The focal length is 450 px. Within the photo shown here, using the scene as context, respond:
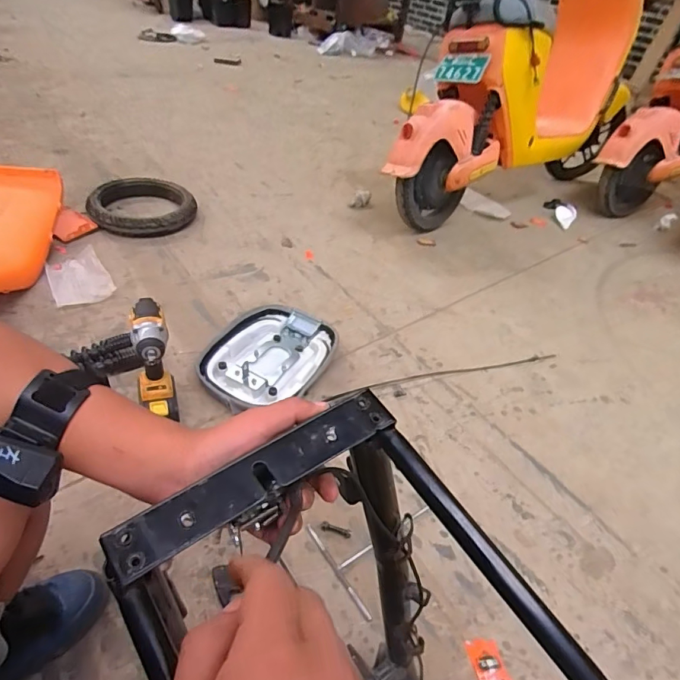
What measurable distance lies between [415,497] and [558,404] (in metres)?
0.517

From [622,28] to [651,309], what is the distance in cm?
114.0

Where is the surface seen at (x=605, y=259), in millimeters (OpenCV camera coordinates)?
(1002, -295, 1913)

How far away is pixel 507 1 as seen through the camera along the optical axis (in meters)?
1.585

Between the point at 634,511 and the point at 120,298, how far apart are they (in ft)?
4.332

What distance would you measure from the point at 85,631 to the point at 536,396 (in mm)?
1108

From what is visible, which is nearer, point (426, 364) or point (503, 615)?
point (503, 615)

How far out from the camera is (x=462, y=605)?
756mm

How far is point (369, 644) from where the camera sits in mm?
672

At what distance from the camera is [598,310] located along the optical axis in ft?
5.299

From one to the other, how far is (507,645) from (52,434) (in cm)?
76.4

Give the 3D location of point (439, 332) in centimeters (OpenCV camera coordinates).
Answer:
(27.9, -1.5, 137.4)

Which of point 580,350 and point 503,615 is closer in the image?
point 503,615

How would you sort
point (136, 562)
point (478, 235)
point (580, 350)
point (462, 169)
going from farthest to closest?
point (478, 235) > point (462, 169) > point (580, 350) > point (136, 562)

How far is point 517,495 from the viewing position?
37.46 inches

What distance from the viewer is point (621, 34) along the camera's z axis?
2.012 m

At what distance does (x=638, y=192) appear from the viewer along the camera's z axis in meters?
2.270

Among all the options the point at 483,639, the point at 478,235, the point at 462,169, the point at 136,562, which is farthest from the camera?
the point at 478,235

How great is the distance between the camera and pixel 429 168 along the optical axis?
1.686 metres

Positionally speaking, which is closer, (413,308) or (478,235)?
(413,308)

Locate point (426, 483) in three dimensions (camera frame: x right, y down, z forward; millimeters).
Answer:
(62, 106, 333)

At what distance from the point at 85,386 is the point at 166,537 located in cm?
13.3

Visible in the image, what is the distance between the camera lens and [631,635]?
0.769 meters
